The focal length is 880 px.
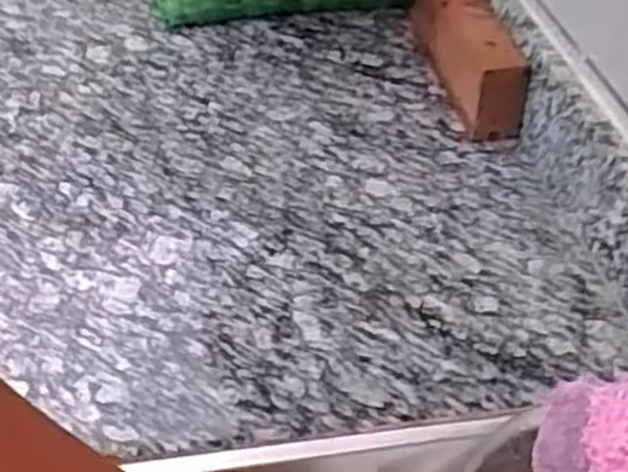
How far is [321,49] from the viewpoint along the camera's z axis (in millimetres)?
1026

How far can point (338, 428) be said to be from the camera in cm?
61.2

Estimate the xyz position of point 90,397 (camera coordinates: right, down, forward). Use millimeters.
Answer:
(-162, 116, 628)

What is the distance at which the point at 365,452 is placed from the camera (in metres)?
0.60

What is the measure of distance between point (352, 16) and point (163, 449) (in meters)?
0.65

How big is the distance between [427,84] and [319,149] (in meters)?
0.16

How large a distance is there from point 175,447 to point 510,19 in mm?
536

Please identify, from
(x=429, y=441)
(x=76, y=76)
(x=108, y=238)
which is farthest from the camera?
(x=76, y=76)

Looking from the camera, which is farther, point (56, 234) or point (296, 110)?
point (296, 110)

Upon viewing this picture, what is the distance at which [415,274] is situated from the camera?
2.411 feet

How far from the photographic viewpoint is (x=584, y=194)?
2.454ft

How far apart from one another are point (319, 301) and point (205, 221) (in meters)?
0.15

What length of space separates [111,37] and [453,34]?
0.41 m

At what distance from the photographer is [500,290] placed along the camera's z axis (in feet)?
2.35

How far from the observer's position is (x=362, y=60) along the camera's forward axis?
1.01 m

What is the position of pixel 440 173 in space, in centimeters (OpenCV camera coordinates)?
(12.1, -5.9, 84.3)

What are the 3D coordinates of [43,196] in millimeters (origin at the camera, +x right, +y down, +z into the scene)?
(-251, -37, 819)

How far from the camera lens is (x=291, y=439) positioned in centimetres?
60.5

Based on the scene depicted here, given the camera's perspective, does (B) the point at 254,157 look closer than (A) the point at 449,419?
No

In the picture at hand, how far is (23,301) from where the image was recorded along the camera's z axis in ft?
2.33

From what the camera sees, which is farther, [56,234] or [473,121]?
[473,121]

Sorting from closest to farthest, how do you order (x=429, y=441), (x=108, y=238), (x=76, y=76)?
(x=429, y=441) < (x=108, y=238) < (x=76, y=76)

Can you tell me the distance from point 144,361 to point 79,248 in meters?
0.15
